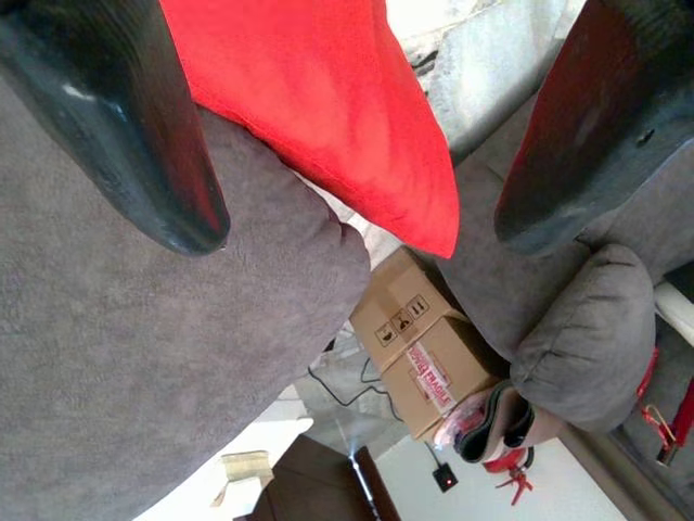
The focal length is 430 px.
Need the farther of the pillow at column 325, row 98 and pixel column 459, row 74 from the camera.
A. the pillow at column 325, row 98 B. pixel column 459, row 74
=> B
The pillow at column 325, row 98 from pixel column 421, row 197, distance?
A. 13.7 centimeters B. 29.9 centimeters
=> A
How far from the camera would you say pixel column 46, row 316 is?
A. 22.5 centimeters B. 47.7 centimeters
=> A
